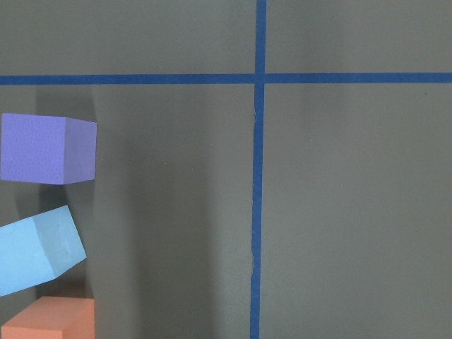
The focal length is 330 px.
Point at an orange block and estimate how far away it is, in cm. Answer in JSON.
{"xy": [49, 318], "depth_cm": 31.9}
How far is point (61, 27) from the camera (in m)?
0.342
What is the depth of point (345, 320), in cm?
34.2
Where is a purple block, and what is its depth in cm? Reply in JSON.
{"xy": [48, 148], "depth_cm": 29.0}
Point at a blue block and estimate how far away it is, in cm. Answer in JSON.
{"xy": [38, 251], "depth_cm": 29.7}
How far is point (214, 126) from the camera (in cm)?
33.8
